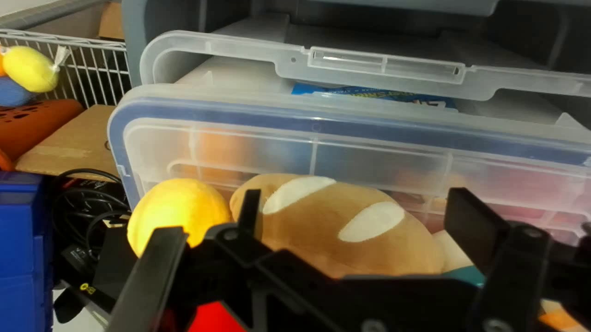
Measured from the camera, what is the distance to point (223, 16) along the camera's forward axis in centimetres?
40.6

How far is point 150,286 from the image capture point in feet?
0.293

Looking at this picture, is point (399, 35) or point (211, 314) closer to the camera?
point (211, 314)

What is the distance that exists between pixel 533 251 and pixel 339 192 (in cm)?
11.4

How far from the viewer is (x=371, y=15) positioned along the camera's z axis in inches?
17.92

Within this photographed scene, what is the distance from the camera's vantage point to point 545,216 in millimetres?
234

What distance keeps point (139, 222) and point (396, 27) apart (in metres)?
0.409

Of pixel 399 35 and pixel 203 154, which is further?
pixel 399 35

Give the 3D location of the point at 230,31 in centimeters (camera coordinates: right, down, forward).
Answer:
(-6.5, -13.8, 34.6)

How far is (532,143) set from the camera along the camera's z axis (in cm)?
20.7

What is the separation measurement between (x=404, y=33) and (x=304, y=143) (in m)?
0.326

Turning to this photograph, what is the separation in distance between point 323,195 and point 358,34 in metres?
0.302

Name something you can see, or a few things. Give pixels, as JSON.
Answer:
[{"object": "pot", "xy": [466, 275]}]

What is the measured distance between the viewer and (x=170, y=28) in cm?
30.2

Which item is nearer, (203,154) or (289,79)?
(203,154)

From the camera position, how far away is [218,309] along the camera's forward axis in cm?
21.9

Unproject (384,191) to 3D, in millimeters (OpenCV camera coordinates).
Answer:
(64, 18, 240)

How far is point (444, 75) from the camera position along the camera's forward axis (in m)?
0.248
